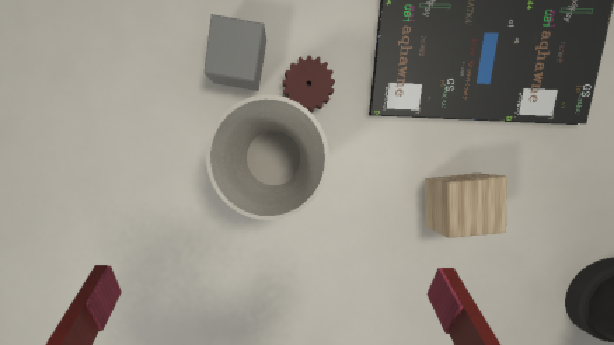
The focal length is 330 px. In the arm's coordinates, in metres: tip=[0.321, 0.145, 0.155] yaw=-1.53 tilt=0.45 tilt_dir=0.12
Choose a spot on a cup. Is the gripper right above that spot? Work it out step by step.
Cup: at (268, 157)
Where the gripper would land: (281, 207)
Error right in the picture ≈ -0.016 m
Error up in the picture ≈ 0.038 m
Picture right, in the arm's axes = (cos(yaw), sin(yaw)) = (cos(-1.53), sin(-1.53)) = (0.041, -0.999)
Picture up, in the arm's axes = (-sin(yaw), cos(yaw)) = (0.999, 0.041)
Move = error right × picture right + error up × picture up = -0.016 × (0.041, -0.999) + 0.038 × (0.999, 0.041) = (0.037, 0.018) m
Target = tip + move = (0.321, 0.145) + (0.037, 0.018) = (0.358, 0.163) m
Distance to move = √(0.037² + 0.018²) = 0.041 m
Lined up (within 0.02 m)? 0.041 ≥ 0.02, so no
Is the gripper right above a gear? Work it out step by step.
Gear: at (310, 77)
Where the gripper would land: (281, 207)
Error right in the picture ≈ 0.025 m
Error up in the picture ≈ 0.113 m
Picture right, in the arm's axes = (cos(yaw), sin(yaw)) = (cos(-1.53), sin(-1.53)) = (0.041, -0.999)
Picture up, in the arm's axes = (-sin(yaw), cos(yaw)) = (0.999, 0.041)
Move = error right × picture right + error up × picture up = 0.025 × (0.041, -0.999) + 0.113 × (0.999, 0.041) = (0.114, -0.020) m
Target = tip + move = (0.321, 0.145) + (0.114, -0.020) = (0.435, 0.125) m
Distance to move = √(0.114² + (-0.020)²) = 0.116 m
Lined up (within 0.02 m)? 0.116 ≥ 0.02, so no
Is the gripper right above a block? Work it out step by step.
Block: at (236, 52)
Where the gripper would land: (281, 207)
Error right in the picture ≈ -0.042 m
Error up in the picture ≈ 0.128 m
Picture right, in the arm's axes = (cos(yaw), sin(yaw)) = (cos(-1.53), sin(-1.53)) = (0.041, -0.999)
Picture up, in the arm's axes = (-sin(yaw), cos(yaw)) = (0.999, 0.041)
Move = error right × picture right + error up × picture up = -0.042 × (0.041, -0.999) + 0.128 × (0.999, 0.041) = (0.126, 0.047) m
Target = tip + move = (0.321, 0.145) + (0.126, 0.047) = (0.447, 0.192) m
Distance to move = √(0.126² + 0.047²) = 0.134 m
Lined up (within 0.02 m)? 0.134 ≥ 0.02, so no
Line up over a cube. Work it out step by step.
Cube: at (466, 205)
Where the gripper would land: (281, 207)
Error right in the picture ≈ 0.165 m
Error up in the picture ≈ -0.003 m
Picture right, in the arm's axes = (cos(yaw), sin(yaw)) = (cos(-1.53), sin(-1.53)) = (0.041, -0.999)
Picture up, in the arm's axes = (-sin(yaw), cos(yaw)) = (0.999, 0.041)
Move = error right × picture right + error up × picture up = 0.165 × (0.041, -0.999) + (-0.003) × (0.999, 0.041) = (0.004, -0.165) m
Target = tip + move = (0.321, 0.145) + (0.004, -0.165) = (0.325, -0.020) m
Distance to move = √(0.004² + (-0.165)²) = 0.165 m
Lined up before moving (within 0.02 m)? 0.165 ≥ 0.02, so no
